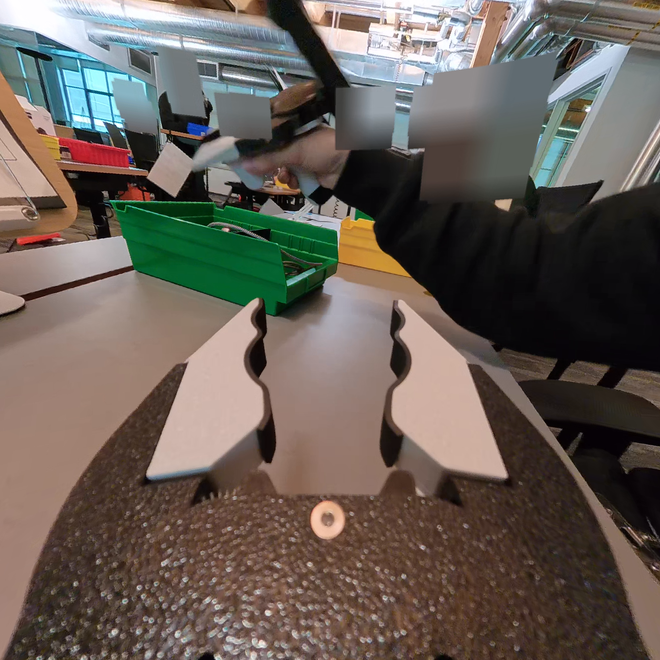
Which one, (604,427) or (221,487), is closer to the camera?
(221,487)

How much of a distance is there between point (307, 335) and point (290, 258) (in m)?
0.242

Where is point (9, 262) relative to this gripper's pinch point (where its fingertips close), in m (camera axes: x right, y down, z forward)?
(-0.467, -0.084, 0.251)

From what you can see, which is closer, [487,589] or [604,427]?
[487,589]

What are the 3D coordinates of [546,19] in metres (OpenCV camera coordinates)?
(1.882, -2.695, 2.405)

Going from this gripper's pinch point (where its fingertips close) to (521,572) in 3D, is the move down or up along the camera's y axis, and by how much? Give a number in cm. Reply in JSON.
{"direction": "down", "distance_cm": 5.3}

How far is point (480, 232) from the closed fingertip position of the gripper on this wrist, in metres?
0.252

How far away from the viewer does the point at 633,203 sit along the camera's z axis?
0.875ft

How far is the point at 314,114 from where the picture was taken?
0.282m

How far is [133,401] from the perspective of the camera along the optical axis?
0.219 metres

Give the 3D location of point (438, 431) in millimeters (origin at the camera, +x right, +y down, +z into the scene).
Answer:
(28, 26, 70)

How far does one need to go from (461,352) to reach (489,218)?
0.575 feet

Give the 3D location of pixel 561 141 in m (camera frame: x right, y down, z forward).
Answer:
(3.243, -2.645, 3.885)

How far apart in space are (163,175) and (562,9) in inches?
151.49

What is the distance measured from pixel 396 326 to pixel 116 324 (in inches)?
12.76

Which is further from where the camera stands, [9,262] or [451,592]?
[9,262]

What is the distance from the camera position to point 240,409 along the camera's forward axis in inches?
2.98

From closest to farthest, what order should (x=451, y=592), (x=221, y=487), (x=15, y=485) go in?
(x=451, y=592) < (x=221, y=487) < (x=15, y=485)

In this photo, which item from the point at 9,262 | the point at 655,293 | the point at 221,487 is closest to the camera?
the point at 221,487

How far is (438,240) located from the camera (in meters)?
0.319

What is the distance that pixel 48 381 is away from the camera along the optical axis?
222mm

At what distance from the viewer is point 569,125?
3.774m

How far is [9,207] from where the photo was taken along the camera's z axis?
9.75 inches

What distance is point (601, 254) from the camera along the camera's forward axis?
0.276 m

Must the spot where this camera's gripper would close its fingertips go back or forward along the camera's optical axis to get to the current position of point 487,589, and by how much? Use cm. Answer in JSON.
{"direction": "back", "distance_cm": 11.0}

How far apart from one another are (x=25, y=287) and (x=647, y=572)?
62.9 centimetres

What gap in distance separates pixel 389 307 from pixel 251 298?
0.240 m
